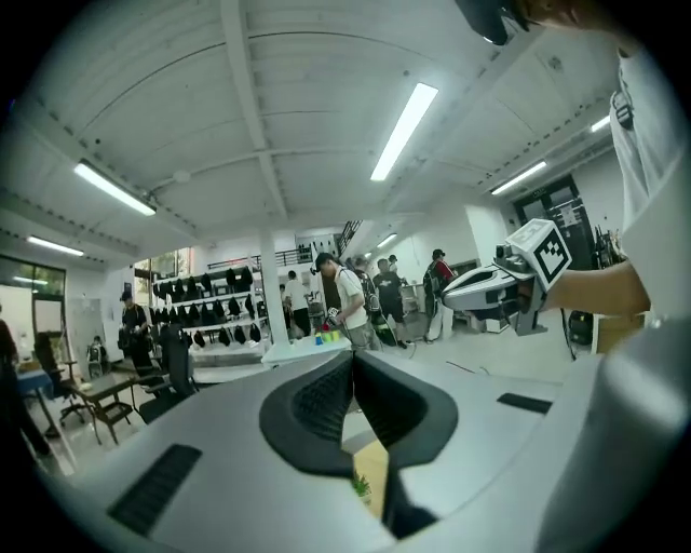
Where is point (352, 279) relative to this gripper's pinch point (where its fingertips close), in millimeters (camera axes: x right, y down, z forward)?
(41, 9, 1473)

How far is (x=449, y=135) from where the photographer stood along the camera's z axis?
4.435 ft

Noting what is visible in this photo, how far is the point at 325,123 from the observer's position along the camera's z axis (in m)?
1.33

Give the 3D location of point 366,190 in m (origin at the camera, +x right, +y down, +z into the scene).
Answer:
(0.343, -1.484, 2.742)

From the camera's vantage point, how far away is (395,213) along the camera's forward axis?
3437 mm

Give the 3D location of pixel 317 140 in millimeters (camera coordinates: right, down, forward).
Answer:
(-336, -1502, 1539)

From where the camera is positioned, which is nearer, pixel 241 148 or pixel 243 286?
pixel 241 148

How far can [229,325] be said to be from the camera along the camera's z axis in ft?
6.66

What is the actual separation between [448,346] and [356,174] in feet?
10.45

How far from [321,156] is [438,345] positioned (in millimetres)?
3458

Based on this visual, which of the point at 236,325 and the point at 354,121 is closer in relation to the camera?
the point at 354,121

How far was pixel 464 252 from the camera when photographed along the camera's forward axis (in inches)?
112.61

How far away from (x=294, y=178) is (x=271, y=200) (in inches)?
25.33

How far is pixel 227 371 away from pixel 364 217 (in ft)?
12.89

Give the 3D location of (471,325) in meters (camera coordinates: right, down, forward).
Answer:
(2.315, 0.993, 2.539)

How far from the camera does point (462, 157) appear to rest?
6.432 ft

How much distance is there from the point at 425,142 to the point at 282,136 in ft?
5.84

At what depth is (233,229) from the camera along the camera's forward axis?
265.7 centimetres

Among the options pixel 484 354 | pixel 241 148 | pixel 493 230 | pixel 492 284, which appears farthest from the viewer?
pixel 493 230

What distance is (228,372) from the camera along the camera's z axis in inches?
85.18

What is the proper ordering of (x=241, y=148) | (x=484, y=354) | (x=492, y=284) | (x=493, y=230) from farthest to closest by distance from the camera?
(x=493, y=230), (x=484, y=354), (x=241, y=148), (x=492, y=284)

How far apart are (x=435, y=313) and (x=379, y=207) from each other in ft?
7.91

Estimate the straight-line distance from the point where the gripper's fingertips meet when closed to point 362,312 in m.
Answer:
1.55

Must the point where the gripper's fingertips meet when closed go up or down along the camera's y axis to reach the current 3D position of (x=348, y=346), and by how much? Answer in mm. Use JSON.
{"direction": "down", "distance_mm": 598}

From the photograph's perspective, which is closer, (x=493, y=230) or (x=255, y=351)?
(x=255, y=351)

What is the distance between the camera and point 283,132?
4.321 feet

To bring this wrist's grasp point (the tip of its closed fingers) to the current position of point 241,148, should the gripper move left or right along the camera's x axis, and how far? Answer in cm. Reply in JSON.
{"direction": "left", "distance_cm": 116.3}
